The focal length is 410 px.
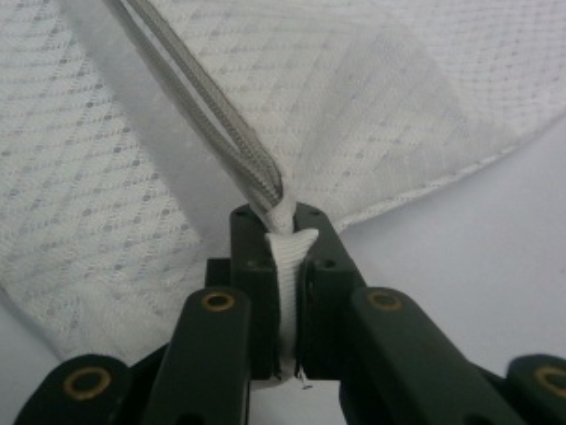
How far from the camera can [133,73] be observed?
0.124m

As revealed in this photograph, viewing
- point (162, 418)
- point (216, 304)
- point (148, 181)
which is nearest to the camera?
point (162, 418)

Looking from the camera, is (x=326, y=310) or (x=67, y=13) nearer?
(x=326, y=310)

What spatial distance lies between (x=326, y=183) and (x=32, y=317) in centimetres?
8.8

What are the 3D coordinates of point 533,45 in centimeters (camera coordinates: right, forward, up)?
(10.9, 18.9, 7.3)

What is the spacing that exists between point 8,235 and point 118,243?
1.06 inches

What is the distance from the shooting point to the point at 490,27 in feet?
0.621

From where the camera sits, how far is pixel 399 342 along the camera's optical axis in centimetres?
6.1

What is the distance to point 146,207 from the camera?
0.107 m

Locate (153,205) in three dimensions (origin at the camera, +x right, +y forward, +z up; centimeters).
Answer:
(-3.5, 10.8, 0.2)

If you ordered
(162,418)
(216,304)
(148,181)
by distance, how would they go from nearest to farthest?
1. (162,418)
2. (216,304)
3. (148,181)

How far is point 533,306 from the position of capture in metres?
0.150

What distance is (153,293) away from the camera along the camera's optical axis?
3.79 inches

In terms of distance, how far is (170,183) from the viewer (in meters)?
0.114

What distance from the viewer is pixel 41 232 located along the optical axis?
9.5cm

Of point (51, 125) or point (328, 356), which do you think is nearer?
point (328, 356)

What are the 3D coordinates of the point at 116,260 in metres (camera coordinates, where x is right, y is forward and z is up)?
(-0.041, 0.097, -0.012)

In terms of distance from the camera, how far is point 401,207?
0.143 m

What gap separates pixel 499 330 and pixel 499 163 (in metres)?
0.064

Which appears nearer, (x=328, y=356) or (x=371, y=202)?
(x=328, y=356)

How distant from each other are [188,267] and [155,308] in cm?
1.4

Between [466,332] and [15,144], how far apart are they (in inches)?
5.99

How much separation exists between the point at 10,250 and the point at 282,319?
0.225 ft
